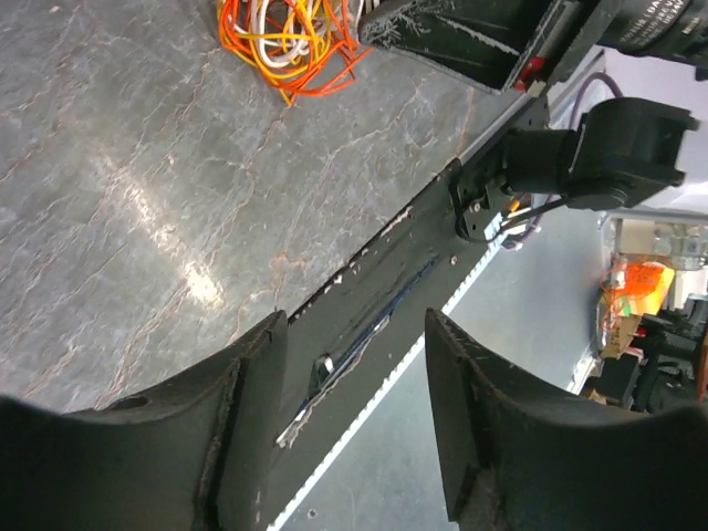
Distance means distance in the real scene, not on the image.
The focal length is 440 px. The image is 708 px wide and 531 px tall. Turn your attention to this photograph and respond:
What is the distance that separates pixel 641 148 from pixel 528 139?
0.10 m

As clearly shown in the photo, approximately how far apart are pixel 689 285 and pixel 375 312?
47.49 inches

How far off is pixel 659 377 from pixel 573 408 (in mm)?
3837

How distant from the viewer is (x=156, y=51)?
20.6cm

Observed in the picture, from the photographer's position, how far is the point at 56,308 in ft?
0.64

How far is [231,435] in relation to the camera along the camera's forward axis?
8.7 cm

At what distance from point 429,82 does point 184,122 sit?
0.695 feet

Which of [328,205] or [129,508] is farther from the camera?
[328,205]

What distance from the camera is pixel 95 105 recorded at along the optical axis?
0.19m

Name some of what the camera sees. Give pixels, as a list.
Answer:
- cables [290, 38]

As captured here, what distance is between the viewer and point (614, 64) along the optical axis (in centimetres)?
60.9

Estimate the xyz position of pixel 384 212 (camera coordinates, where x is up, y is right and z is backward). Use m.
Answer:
(0.042, 0.018, -0.341)

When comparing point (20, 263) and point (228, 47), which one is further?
point (228, 47)

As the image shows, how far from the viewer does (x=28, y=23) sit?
0.564 ft

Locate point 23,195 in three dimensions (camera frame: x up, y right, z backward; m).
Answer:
(0.030, -0.141, -0.180)

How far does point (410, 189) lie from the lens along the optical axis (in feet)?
1.18

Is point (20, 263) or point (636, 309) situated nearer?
point (20, 263)

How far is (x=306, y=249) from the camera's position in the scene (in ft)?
0.96
